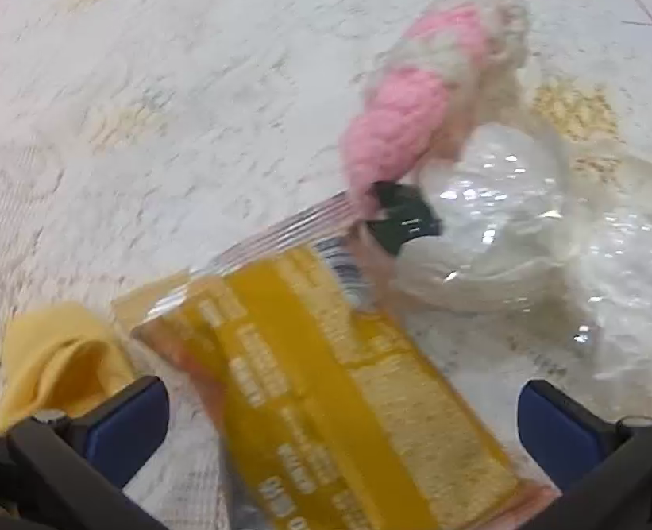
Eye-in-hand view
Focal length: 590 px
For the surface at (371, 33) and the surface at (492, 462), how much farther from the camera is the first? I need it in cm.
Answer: 15.6 cm
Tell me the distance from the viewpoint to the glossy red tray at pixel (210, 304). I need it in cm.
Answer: no glossy red tray visible
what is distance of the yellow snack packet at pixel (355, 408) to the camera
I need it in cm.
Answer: 14.7 cm
